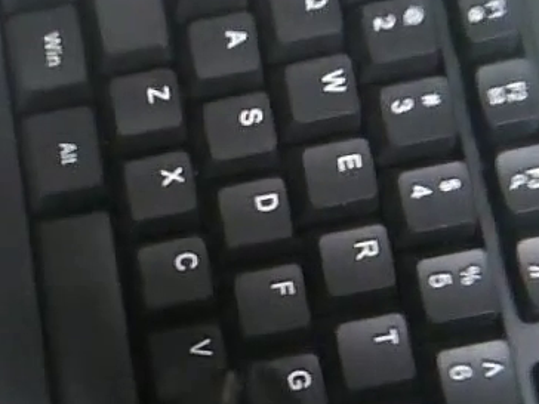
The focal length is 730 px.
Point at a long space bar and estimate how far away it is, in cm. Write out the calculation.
Location: (83, 314)
Opposite edges: (51, 367), (130, 357)
Apparent size = sqrt((130 - 51)^2 + (367 - 357)^2) = 80 px
Actual size: about 1.7 cm
Depth = focal length * actual size / apparent size = 730 * 1.7 / 80 = 15.5 cm
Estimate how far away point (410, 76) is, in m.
0.16
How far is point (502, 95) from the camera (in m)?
0.16
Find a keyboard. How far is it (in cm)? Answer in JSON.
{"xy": [304, 153], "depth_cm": 15.6}
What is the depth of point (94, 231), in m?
0.16
